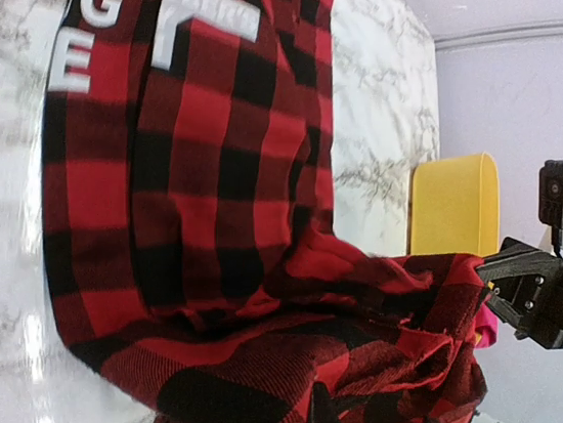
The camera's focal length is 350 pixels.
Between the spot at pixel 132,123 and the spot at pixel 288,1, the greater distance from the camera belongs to the spot at pixel 288,1.
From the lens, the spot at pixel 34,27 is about 149 mm away.
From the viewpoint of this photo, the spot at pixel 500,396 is 554 mm away.
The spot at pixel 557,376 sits 480 mm from the camera.
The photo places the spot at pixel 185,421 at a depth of 90 mm.
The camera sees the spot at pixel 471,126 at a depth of 655 mm.
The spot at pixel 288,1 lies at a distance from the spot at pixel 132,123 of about 205 mm.
